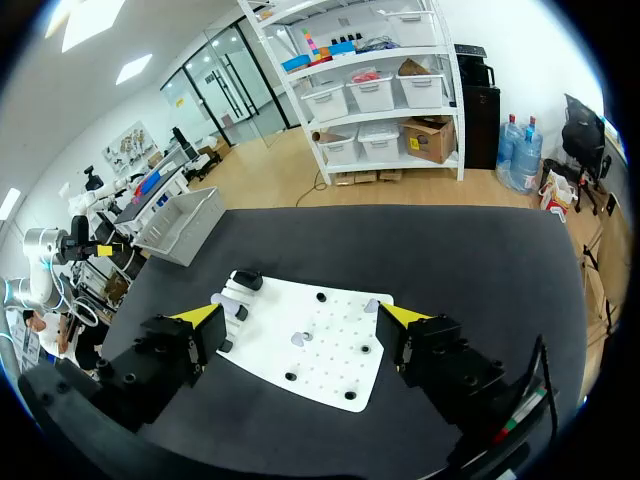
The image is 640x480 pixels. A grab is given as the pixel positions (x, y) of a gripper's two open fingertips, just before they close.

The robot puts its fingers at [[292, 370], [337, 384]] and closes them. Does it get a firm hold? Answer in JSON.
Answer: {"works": false, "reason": "finger_hits_object"}

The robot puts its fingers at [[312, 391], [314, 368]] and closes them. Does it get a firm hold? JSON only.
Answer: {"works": false, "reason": "misses"}

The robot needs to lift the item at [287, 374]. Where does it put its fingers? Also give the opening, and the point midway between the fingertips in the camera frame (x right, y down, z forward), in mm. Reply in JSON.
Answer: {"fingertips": [[290, 388], [294, 366]], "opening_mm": 32, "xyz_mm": [-19, 184, 225]}

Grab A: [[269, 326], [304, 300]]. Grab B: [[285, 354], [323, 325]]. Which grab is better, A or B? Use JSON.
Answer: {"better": "B", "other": "misses"}

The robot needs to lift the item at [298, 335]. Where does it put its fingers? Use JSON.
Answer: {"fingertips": [[301, 353], [306, 327]]}

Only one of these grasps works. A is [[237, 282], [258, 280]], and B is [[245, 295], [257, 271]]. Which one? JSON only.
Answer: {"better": "B", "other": "finger_hits_object"}

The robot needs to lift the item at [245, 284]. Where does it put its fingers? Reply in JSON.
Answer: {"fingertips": [[243, 298], [259, 268]]}

